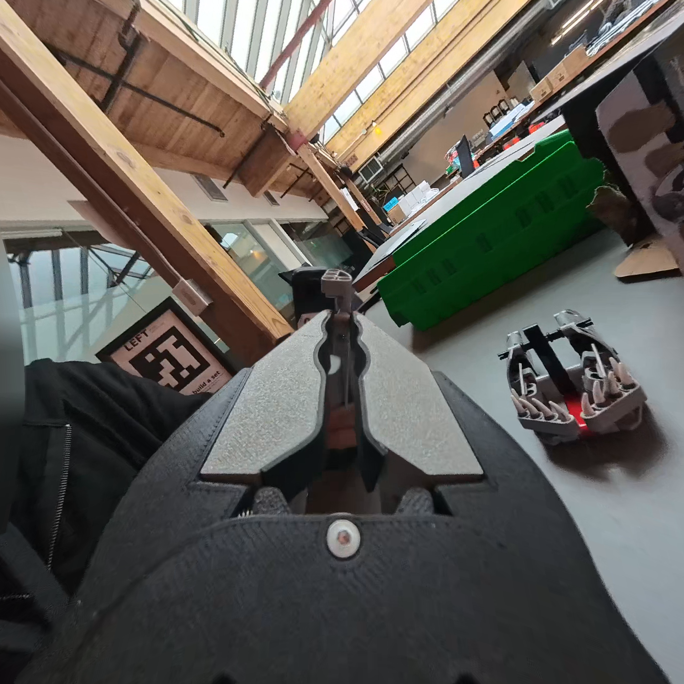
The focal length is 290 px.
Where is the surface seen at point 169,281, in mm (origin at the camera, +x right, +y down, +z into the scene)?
(-605, -210, 1005)

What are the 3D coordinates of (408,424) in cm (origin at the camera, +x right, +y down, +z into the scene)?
(1.8, 2.2, 7.6)

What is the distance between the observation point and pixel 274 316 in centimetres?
112.5

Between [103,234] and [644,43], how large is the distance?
1.242 m

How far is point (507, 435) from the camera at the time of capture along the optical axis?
74mm

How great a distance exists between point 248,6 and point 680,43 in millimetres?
5715

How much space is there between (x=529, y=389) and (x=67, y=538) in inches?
15.66

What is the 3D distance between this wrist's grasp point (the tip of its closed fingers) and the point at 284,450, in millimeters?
94

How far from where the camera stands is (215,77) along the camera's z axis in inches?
121.53

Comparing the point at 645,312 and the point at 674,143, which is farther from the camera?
the point at 645,312

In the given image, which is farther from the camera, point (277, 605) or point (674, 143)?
point (674, 143)

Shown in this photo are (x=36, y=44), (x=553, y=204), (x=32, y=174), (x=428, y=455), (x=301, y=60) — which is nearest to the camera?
(x=428, y=455)

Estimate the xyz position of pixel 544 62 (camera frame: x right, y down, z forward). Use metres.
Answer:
(3.081, -4.251, 4.365)

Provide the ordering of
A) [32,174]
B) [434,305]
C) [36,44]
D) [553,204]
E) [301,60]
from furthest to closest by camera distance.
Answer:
[301,60]
[32,174]
[36,44]
[434,305]
[553,204]

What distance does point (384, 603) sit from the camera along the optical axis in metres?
0.043

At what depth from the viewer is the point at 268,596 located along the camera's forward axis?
43 mm

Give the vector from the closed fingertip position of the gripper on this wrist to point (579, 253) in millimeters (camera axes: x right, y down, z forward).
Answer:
(258, -82, 159)

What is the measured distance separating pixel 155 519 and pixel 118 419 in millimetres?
389

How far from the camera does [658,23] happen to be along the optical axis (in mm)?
197

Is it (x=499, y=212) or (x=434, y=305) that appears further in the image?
(x=434, y=305)

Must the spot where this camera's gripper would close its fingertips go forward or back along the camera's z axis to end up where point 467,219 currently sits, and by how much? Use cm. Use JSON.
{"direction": "forward", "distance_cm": 18.6}

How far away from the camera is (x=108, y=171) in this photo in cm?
90.6

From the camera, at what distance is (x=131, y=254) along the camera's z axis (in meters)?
3.099

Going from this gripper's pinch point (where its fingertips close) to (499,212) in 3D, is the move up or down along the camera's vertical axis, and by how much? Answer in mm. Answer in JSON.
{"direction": "up", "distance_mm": 135}

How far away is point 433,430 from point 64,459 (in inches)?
15.09

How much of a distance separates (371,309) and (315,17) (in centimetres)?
533.4

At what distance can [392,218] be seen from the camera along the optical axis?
15.592 feet
